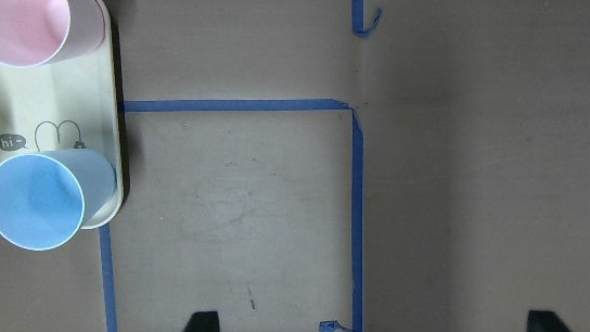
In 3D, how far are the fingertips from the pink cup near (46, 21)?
Distance is 42.5 centimetres.

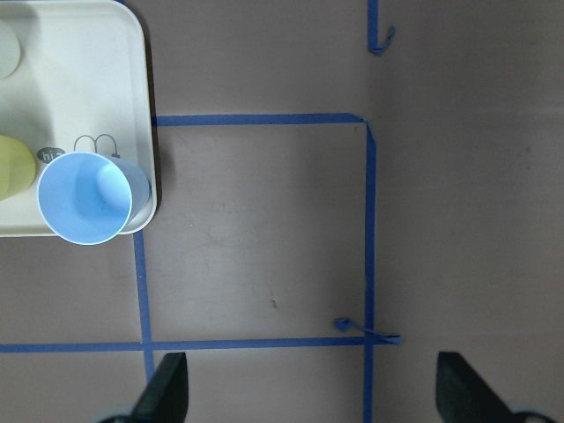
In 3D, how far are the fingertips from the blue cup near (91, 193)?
Distance is 32.1 centimetres.

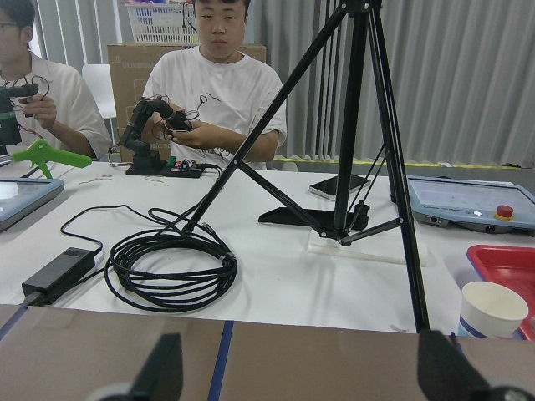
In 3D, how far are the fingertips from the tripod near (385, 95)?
Distance is 41.2 centimetres.

